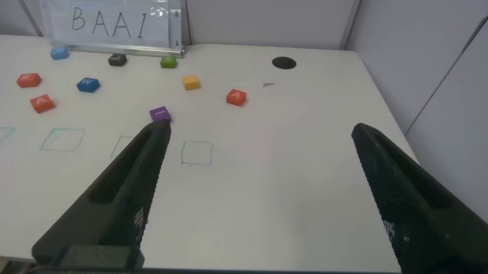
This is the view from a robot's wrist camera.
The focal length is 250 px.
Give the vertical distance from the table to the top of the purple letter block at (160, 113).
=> 1.6 cm.
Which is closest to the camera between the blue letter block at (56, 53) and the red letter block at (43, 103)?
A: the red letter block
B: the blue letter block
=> A
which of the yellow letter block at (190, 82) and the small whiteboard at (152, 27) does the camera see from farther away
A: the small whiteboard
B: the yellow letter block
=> A
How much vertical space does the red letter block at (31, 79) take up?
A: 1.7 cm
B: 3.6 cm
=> A
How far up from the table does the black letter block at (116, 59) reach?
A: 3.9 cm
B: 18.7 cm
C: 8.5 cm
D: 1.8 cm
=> D
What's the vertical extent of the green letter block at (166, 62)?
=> 1.8 cm.
